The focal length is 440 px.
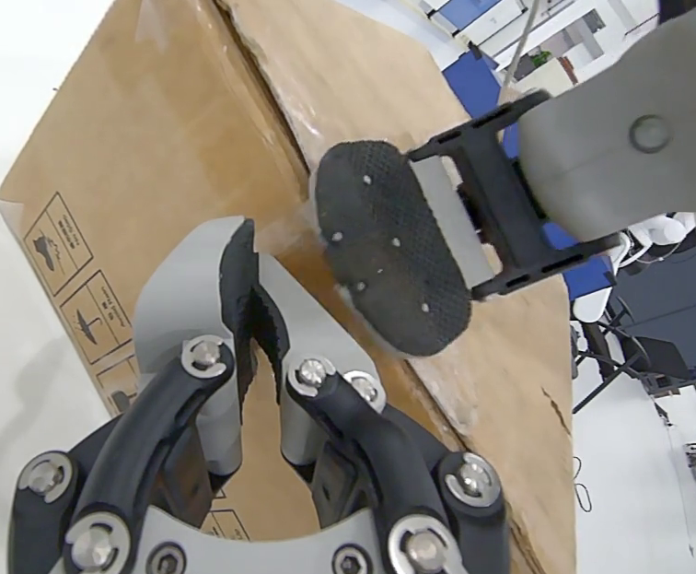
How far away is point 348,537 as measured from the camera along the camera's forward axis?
0.065 m

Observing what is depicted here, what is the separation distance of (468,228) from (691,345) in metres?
4.579

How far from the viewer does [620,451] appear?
4389mm

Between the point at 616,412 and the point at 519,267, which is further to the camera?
the point at 616,412

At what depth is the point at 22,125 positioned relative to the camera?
0.215 metres

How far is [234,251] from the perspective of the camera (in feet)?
0.346

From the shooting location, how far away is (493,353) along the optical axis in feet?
0.616

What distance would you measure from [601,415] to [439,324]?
16.057 ft

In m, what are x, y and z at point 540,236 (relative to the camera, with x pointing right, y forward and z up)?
(0.053, 0.133, 0.014)

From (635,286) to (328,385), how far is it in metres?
4.395

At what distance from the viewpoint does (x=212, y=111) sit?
127mm

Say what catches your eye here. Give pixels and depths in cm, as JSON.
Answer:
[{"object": "box", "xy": [164, 114], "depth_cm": 13.4}]

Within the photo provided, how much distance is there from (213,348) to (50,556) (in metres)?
0.042

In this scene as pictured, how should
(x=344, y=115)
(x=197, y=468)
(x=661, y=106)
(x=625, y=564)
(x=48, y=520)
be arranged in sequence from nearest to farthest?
(x=48, y=520) < (x=197, y=468) < (x=661, y=106) < (x=344, y=115) < (x=625, y=564)

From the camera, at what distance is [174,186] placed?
0.466 ft

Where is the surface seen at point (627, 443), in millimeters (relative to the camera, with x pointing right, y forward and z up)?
(2581, 4631, -1450)

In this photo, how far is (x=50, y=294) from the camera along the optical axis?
19.3 centimetres

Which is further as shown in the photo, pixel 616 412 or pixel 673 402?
pixel 673 402
